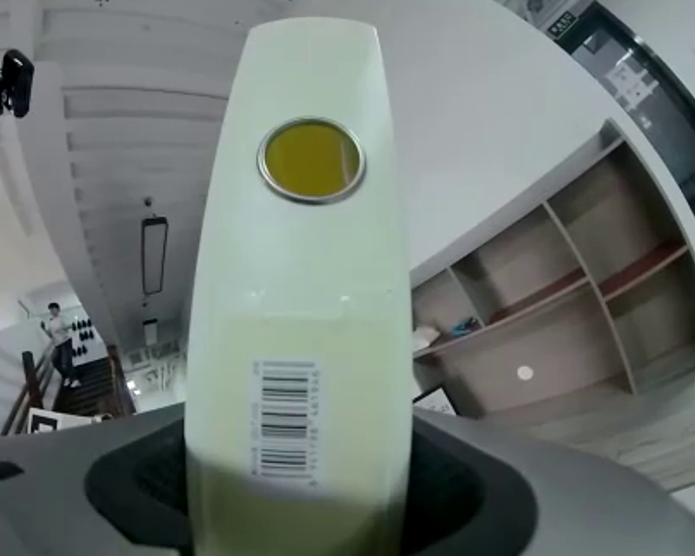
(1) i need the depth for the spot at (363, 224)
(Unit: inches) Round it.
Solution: 4
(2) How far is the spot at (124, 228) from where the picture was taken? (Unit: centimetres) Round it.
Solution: 193
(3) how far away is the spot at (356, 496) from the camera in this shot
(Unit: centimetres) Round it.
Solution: 7
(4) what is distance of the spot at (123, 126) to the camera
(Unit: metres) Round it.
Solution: 1.19
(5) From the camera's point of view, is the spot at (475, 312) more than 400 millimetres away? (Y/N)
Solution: Y.
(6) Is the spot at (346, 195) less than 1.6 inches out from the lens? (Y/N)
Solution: N.
